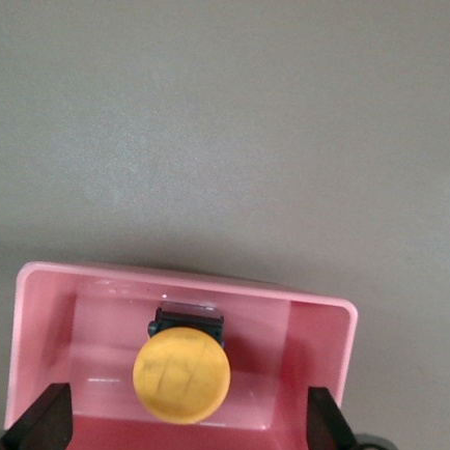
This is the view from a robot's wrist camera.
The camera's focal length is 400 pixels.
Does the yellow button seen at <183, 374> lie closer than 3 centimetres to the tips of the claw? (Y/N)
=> Y
